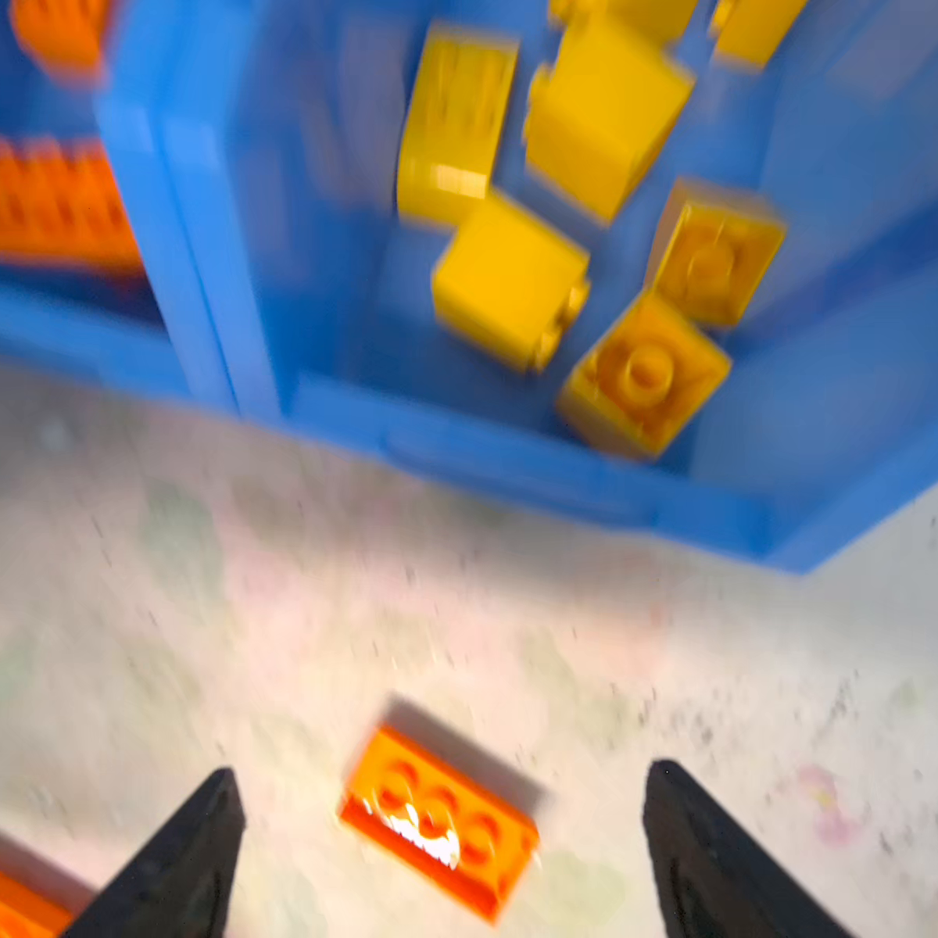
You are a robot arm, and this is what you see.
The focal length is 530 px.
What length does the orange brick near <417, 806> have? Use centimetres. Leave out the unit.
6.5
I'd like the distance from the camera to the orange brick near <417, 806>. Use centimetres. Leave out the unit.
18.3
The yellow brick near <609, 99> width? Use centimetres. Leave out the unit.
4.7
